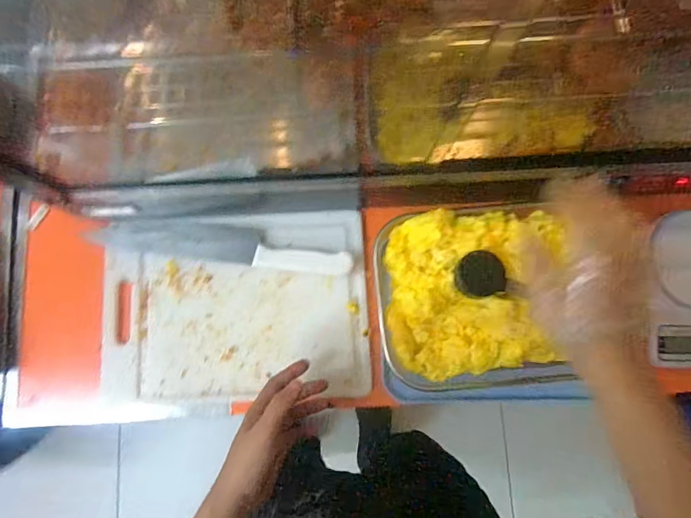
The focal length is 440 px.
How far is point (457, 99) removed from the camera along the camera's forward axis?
0.541 m

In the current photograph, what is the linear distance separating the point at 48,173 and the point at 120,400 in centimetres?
29.8

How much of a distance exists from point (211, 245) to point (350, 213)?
19.4 centimetres

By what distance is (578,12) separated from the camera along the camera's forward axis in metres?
0.474

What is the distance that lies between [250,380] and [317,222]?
0.228 meters

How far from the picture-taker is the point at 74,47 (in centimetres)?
61.0

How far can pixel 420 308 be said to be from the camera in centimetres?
52.3

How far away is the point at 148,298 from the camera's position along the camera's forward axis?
0.583 metres

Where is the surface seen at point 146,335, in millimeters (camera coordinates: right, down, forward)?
(-266, 103, 576)

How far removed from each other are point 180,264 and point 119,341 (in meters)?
0.132

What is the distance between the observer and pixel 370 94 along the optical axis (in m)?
0.566

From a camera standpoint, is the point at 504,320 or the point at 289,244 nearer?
the point at 504,320

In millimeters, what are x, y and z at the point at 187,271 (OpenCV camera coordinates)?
(-212, 17, 583)

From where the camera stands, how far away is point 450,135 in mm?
563

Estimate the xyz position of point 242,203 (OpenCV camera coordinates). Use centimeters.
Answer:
(-14.2, -7.6, 60.0)

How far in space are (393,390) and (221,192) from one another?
0.348m

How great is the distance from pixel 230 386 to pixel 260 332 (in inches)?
3.14

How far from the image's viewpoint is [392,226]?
56.1cm

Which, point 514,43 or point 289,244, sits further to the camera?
point 289,244

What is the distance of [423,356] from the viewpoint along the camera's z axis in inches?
21.16
